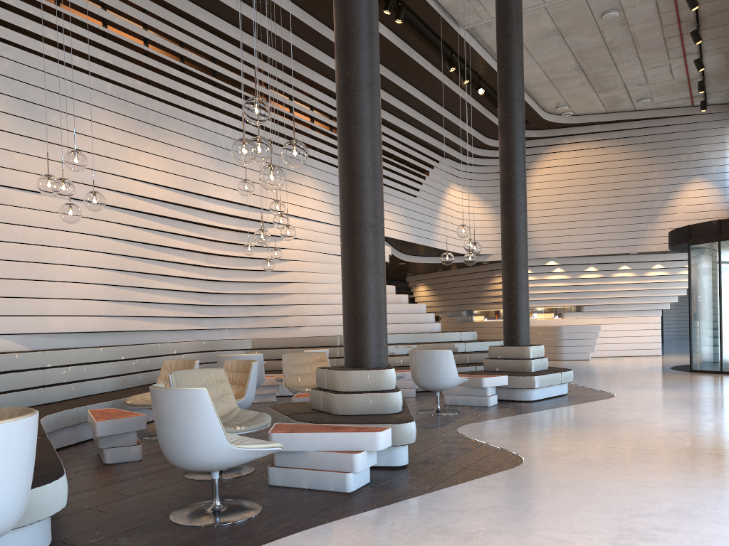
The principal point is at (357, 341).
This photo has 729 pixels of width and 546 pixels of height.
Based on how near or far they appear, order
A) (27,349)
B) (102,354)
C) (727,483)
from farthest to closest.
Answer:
(102,354), (27,349), (727,483)

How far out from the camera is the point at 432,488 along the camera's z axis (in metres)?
4.07

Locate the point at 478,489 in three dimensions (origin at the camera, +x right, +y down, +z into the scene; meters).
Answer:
(0.76, 0.94, 3.97)

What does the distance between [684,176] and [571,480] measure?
548 inches

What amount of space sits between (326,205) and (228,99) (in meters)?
2.68

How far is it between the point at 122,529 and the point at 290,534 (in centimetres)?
94

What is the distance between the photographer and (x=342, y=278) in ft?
17.2

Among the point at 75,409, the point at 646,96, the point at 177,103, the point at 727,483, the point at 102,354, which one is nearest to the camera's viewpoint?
the point at 727,483

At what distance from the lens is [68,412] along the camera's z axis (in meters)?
5.82

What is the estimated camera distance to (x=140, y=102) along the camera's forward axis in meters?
7.53

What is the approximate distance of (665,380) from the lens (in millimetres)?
10426

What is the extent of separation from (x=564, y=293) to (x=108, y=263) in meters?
13.1

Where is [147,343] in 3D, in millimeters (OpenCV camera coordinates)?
(-2739, 38, 8178)

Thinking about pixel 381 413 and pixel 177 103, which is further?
pixel 177 103

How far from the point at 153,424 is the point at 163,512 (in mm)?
3709

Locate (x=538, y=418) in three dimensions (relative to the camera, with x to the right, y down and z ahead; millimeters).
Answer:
(1962, 840, 6790)

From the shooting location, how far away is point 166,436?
11.2 ft

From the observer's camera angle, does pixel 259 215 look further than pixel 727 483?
Yes

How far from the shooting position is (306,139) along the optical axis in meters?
10.5

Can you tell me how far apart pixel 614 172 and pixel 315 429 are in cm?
1428

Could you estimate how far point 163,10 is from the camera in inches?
314

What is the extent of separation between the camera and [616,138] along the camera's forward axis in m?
15.8

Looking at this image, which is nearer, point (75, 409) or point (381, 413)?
point (381, 413)
